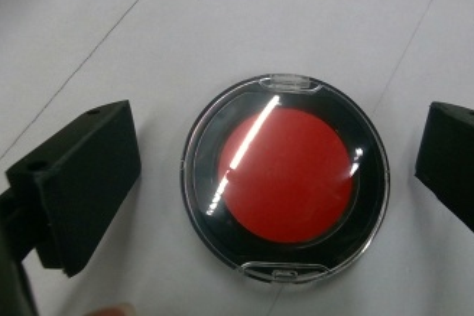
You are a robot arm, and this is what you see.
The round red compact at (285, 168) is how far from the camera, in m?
0.094 meters
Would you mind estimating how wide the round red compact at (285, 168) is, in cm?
6.1 centimeters
